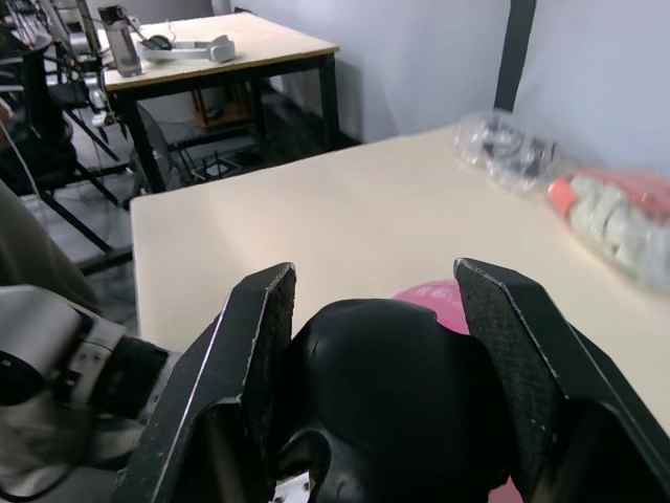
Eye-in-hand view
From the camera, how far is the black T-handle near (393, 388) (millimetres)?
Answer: roughly 66 mm
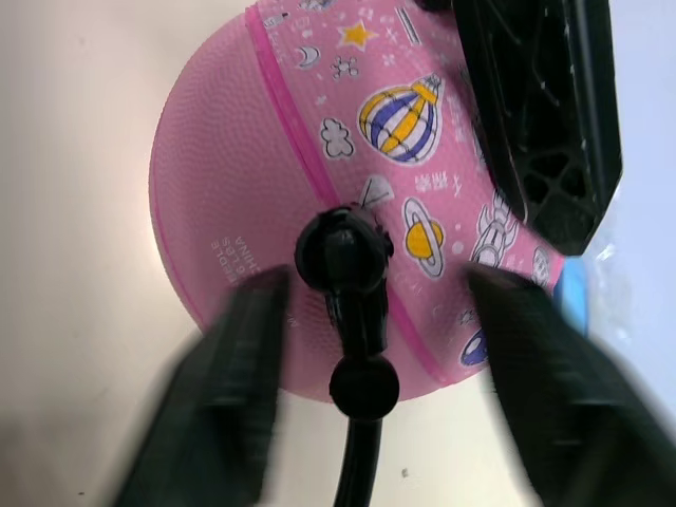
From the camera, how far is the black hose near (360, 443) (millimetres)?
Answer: roughly 103 mm
